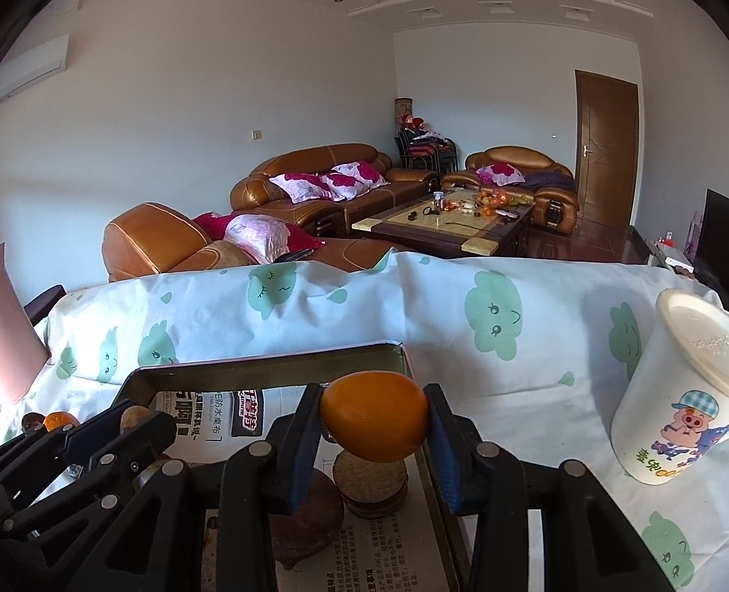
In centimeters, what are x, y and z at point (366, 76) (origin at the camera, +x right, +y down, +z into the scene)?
(0.5, -296.1, 326.1)

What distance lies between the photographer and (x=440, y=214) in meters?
1.686

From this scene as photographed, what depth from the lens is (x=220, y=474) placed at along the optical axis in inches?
2.65

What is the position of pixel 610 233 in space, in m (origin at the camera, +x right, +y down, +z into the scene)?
(3.109, -0.860, 2.815)

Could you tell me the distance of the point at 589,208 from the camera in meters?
3.074

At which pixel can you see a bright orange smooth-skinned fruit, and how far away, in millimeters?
(374,416), 93 millimeters

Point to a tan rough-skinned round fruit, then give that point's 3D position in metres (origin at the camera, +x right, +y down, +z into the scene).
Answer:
(370,474), at (0.002, 0.080, 0.118)

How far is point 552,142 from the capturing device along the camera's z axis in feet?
9.732

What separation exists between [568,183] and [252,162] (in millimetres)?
3320

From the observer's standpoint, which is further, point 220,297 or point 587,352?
point 220,297

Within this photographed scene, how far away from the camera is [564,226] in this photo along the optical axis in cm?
252.0

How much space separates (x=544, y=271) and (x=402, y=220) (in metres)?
1.490

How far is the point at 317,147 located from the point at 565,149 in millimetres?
3097

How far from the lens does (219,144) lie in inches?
85.01

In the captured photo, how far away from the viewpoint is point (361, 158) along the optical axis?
318.8cm

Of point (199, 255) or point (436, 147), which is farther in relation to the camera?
point (436, 147)

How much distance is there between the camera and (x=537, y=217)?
263.8cm

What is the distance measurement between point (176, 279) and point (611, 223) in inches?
178.74

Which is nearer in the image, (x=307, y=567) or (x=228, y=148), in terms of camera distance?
(x=307, y=567)
